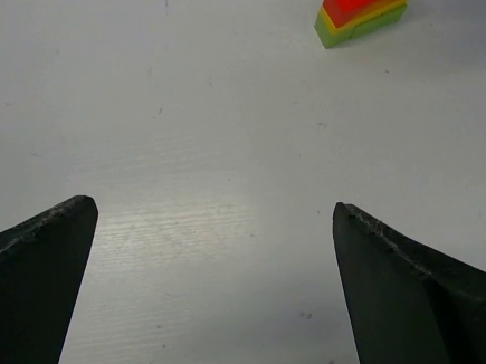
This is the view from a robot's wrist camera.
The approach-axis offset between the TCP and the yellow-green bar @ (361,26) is 25 cm.
